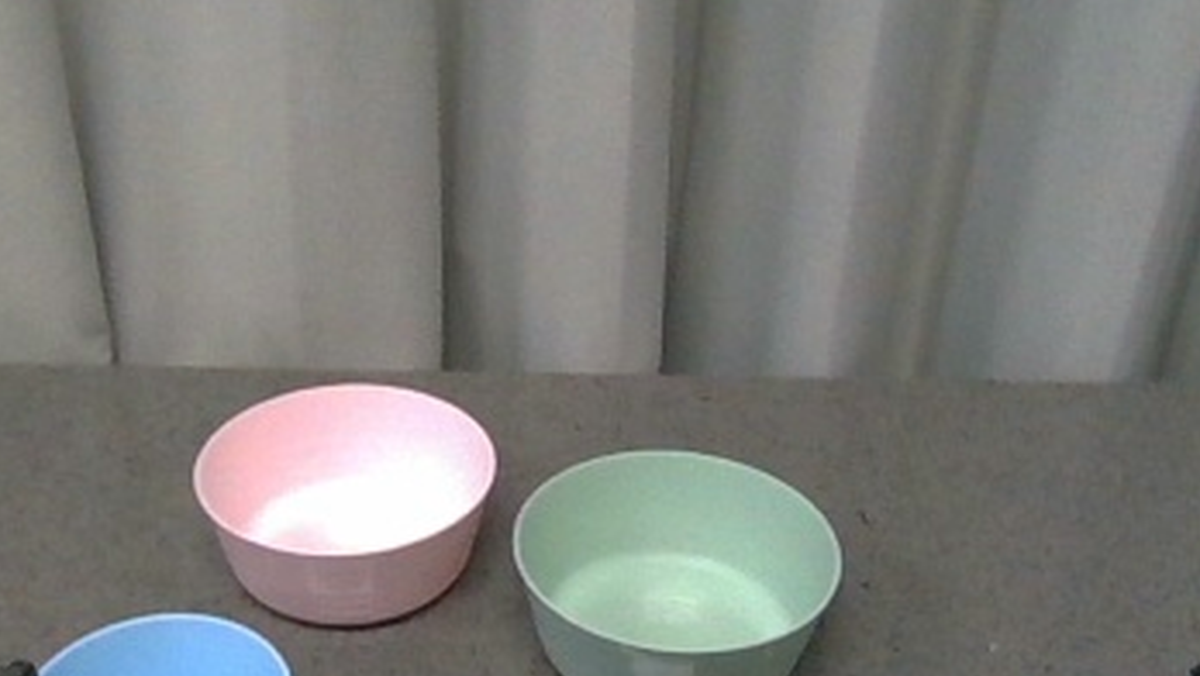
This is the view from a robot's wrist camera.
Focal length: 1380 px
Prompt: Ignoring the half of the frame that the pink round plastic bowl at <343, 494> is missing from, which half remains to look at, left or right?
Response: left

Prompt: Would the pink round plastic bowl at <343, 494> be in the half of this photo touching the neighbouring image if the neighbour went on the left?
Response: yes

